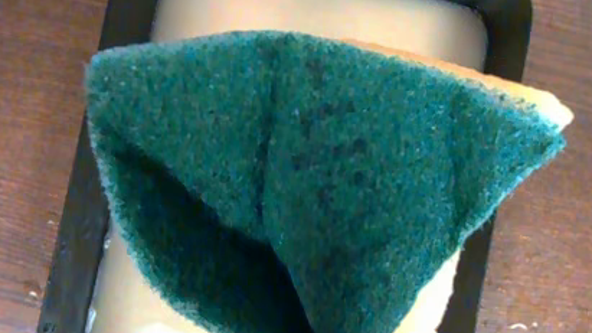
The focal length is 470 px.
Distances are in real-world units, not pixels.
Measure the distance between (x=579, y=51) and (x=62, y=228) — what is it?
283mm

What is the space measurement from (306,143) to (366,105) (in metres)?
0.01

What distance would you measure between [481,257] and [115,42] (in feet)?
0.65

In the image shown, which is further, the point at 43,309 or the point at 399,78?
the point at 43,309

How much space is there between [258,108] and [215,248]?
25 millimetres

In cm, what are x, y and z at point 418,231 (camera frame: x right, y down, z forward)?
(2.0, 1.0, 7.3)

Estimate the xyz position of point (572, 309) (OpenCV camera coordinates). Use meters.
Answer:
(0.155, 0.079, 0.241)

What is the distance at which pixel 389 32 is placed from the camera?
0.25m

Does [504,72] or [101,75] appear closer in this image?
[101,75]

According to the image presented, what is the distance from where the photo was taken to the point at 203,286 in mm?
79

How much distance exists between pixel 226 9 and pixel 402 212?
209 mm

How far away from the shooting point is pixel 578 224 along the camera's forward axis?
0.806 feet

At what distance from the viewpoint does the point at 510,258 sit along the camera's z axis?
0.803ft

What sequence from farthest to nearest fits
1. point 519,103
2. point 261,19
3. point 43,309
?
point 261,19 > point 43,309 > point 519,103

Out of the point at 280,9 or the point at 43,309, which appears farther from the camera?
the point at 280,9

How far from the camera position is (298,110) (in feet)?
0.25

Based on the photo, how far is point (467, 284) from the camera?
0.21 meters

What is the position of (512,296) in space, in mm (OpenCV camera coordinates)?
(119, 71, 242)

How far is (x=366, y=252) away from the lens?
73 mm

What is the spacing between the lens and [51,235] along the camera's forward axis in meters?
0.25

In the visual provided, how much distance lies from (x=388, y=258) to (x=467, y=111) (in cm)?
2.7

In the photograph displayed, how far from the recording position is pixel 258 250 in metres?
0.08

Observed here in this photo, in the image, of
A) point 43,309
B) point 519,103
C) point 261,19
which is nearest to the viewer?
point 519,103
